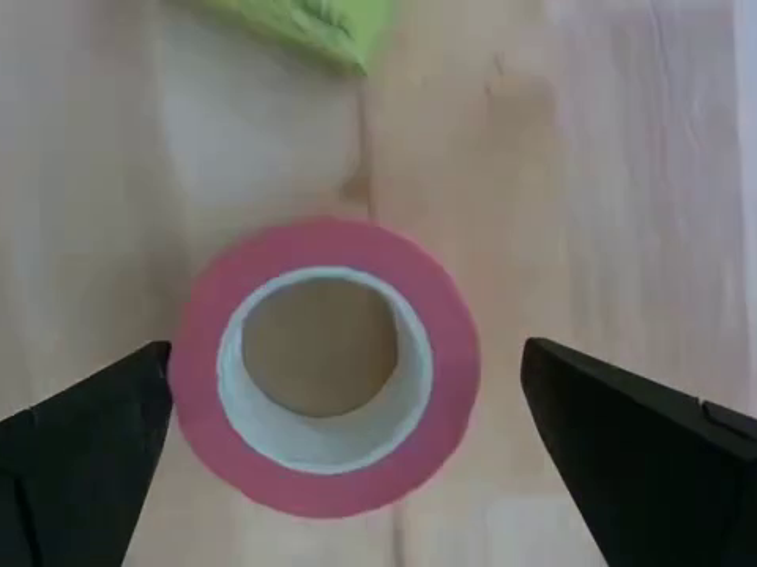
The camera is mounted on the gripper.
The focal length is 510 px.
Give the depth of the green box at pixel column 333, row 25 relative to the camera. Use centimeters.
10.6 cm
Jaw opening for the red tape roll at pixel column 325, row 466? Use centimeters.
6.0 cm
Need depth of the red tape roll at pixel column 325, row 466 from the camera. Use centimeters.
10.6 cm
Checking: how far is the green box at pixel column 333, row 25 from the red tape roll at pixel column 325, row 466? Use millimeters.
92 mm
